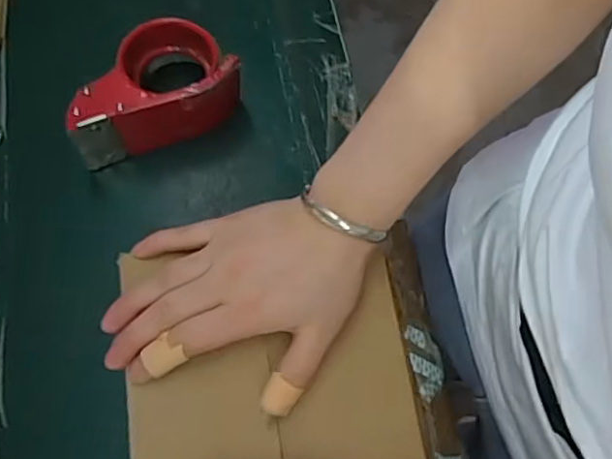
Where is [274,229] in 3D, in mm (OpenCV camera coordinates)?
(-18, 0, 360)

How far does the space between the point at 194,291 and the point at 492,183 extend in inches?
7.67

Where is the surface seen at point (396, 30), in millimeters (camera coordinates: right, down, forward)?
(214, -470, 1395)

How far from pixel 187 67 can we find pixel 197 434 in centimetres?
34.1

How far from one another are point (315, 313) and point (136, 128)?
0.236m

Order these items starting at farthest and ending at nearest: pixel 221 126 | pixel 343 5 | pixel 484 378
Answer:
pixel 343 5 → pixel 221 126 → pixel 484 378

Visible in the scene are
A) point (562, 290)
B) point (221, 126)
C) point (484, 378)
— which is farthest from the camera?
point (221, 126)

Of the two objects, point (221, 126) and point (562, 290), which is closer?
point (562, 290)

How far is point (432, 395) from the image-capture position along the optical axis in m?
0.450

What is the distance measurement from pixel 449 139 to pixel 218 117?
0.241 m

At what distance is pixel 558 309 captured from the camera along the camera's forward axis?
26.7 centimetres

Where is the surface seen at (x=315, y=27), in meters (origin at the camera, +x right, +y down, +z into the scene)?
(0.009, -0.198, 0.583)

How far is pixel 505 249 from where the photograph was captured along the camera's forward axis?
353 mm

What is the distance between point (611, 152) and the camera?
0.152 meters

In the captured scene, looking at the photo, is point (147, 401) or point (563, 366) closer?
point (563, 366)

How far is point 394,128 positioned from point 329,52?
0.851 ft

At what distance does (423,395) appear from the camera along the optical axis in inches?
17.66

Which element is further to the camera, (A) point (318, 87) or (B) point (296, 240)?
(A) point (318, 87)

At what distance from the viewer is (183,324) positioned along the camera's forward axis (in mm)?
350

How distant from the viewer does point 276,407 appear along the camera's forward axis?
1.159 ft

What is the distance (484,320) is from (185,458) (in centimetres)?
19.9

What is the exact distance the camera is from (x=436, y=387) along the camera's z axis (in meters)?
0.455

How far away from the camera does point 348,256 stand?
356 millimetres
